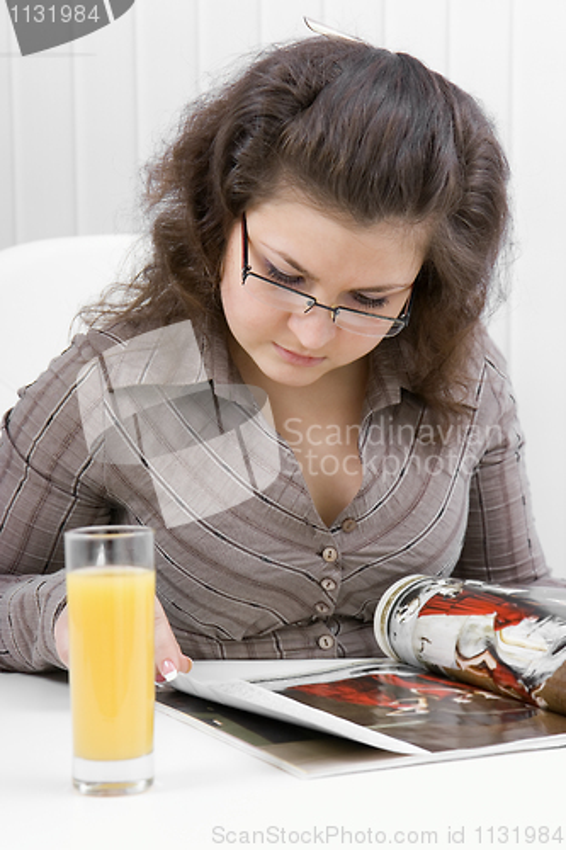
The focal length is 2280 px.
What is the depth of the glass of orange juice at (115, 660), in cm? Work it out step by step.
Edge pixels: (110, 526), (108, 795)
Real size ≈ 15.2 cm
Size in pixels = √((110 - 108)² + (795 - 526)²) = 269 px
Distance = focal length · real size / size in pixels = 2280 · 15.2 / 269 = 128.8 cm
